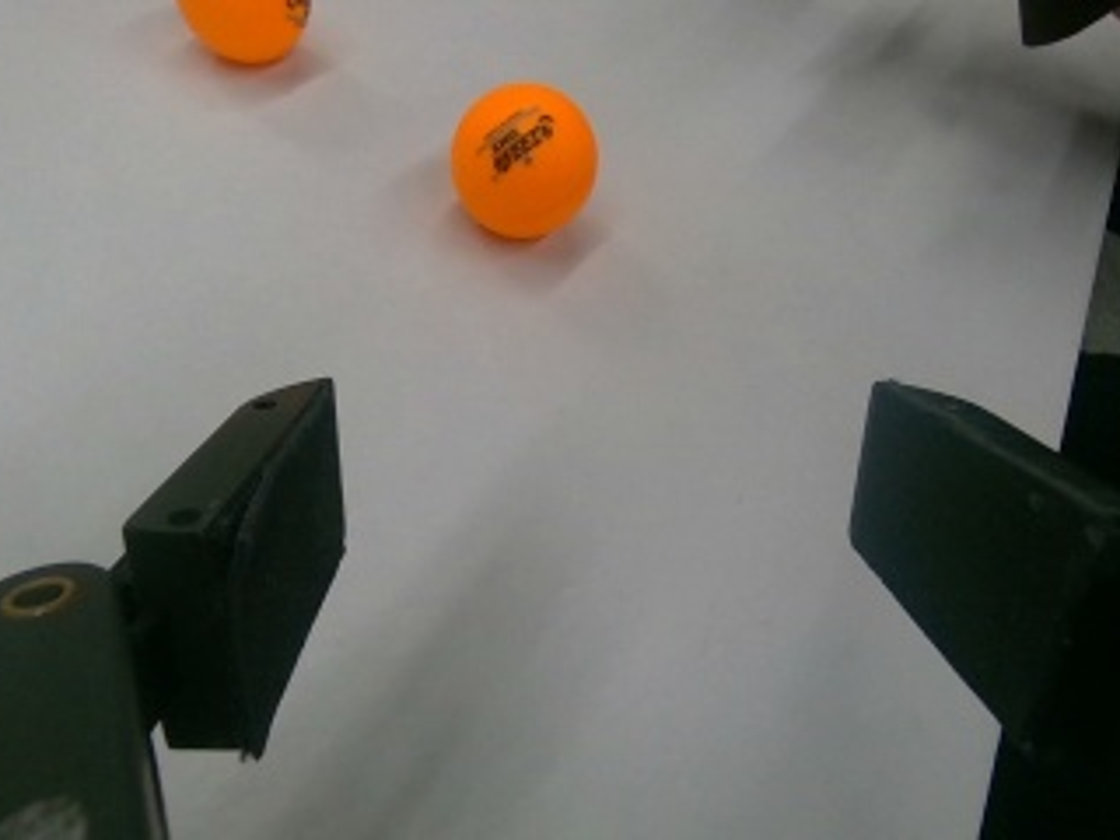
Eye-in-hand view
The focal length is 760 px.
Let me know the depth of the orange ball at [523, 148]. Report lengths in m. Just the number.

0.19

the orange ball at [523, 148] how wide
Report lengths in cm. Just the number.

4

